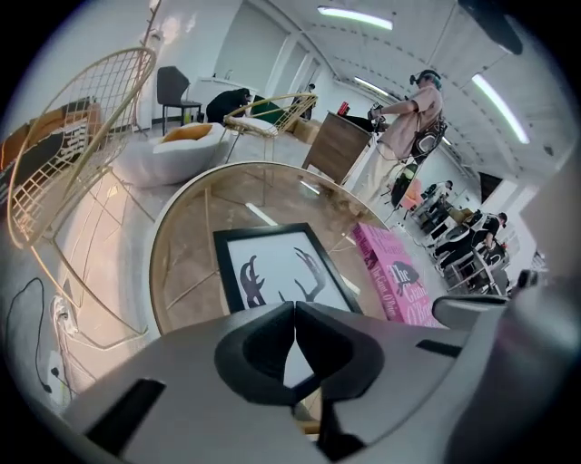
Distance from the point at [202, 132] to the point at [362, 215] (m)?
1.096 m.
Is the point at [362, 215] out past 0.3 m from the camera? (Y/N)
Y.
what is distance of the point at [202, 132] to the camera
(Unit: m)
0.709 m.
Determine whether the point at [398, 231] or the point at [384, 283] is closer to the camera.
The point at [384, 283].
